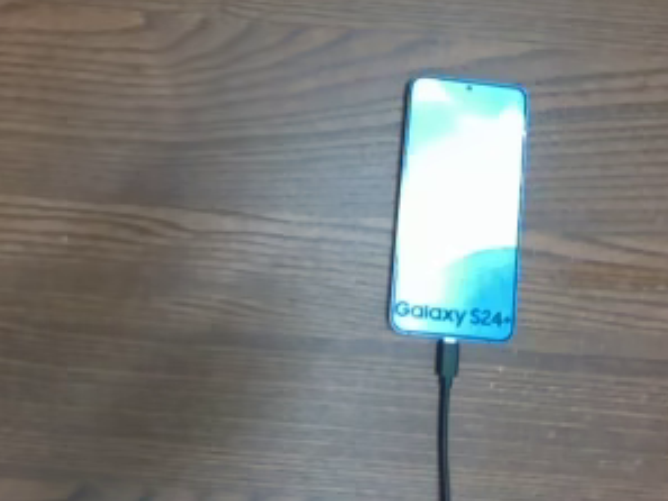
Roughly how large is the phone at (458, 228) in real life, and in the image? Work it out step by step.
Real size ~ 15.5 cm
Edge pixels: (451, 334), (469, 81)
Size in pixels = sqrt((469 - 451)**2 + (334 - 81)**2) = 254 px
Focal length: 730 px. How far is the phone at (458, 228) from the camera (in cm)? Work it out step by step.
Distance from the camera = focal length * real size / size in pixels = 730 * 15.5 / 254 = 44.5 cm
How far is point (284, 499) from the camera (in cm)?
42.2
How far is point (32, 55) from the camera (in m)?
0.454
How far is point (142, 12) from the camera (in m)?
0.462
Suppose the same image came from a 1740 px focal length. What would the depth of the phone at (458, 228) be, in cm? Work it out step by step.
Distance from the camera = focal length * real size / size in pixels = 1740 * 15.5 / 254 = 106.2 cm
